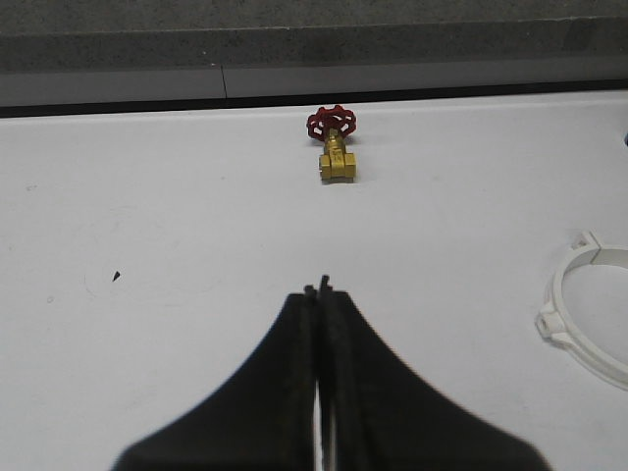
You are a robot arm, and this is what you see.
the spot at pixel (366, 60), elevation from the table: 0.057 m
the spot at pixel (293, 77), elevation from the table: 0.035 m
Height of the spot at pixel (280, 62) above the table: 0.058 m
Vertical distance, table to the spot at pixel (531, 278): 0.000 m
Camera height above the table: 0.334 m
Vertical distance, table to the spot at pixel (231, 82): 0.031 m
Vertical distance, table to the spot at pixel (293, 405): 0.265 m
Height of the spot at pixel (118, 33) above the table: 0.098 m
